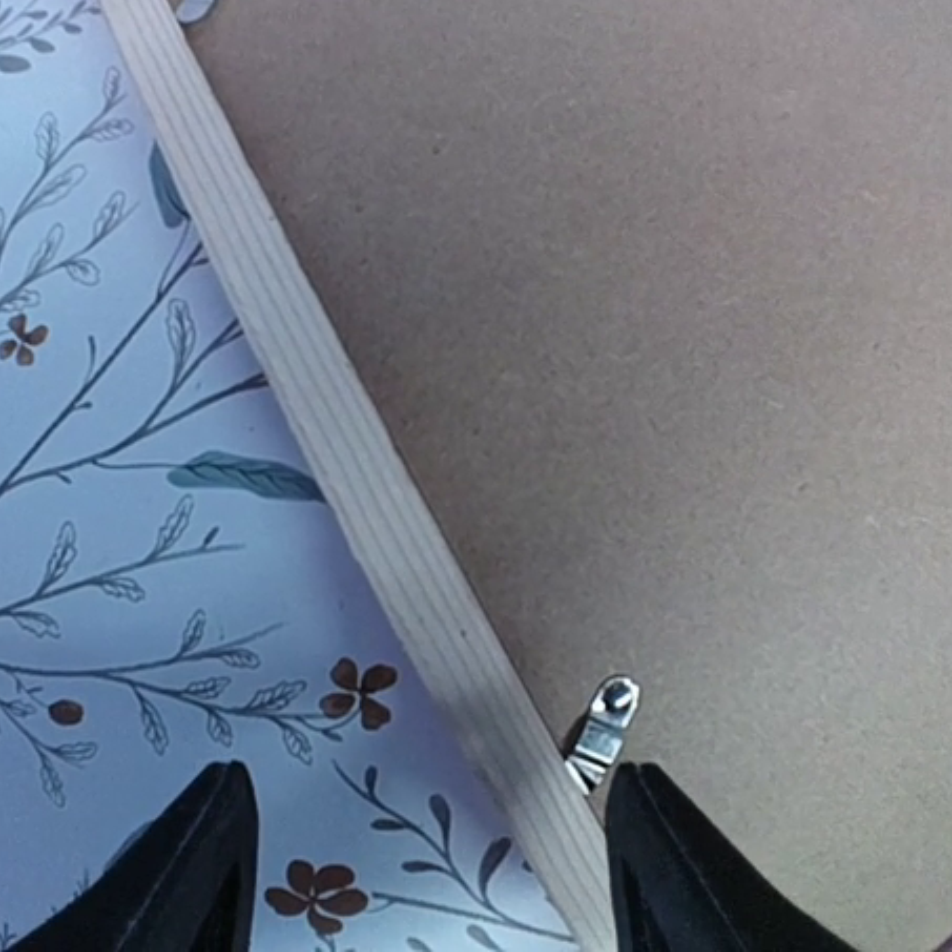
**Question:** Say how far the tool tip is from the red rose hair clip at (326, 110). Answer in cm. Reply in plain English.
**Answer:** I can't see the red rose hair clip here.

